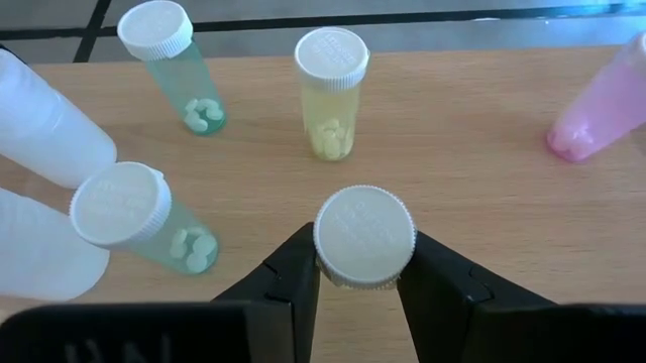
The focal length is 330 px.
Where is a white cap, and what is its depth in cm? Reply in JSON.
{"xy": [333, 274], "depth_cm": 8.5}
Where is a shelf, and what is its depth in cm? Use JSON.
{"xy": [485, 131], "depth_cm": 17.3}
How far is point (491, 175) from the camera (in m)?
0.16
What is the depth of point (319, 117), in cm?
14.0
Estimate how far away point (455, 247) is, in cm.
14.7
